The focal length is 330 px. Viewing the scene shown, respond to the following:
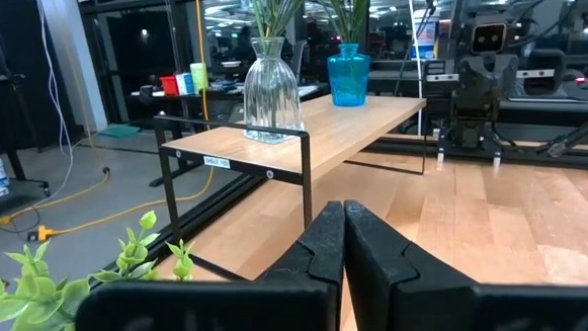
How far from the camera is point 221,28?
3.864 m

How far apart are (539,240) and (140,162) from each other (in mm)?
3789

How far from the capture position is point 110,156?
3.885 meters

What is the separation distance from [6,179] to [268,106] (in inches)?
139.25

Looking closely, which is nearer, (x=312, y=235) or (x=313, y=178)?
(x=312, y=235)

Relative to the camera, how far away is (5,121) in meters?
3.185

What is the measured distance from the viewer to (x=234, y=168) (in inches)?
12.77

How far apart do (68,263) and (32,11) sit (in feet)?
10.297

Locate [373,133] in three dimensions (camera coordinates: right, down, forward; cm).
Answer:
(9.6, -3.9, 39.0)

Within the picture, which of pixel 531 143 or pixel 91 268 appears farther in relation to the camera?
pixel 91 268

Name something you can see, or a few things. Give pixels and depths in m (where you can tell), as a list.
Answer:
- blue vase (348, 75): 0.526 m
- clear glass vase (270, 86)

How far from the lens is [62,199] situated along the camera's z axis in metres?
2.786

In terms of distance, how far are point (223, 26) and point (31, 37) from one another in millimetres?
2040

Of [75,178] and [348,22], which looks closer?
[348,22]

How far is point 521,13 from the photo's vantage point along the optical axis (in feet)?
1.652

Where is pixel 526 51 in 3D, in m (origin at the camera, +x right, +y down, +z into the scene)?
(0.356, -0.175, 0.484)

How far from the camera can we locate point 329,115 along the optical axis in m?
0.483

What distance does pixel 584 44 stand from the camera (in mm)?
2677
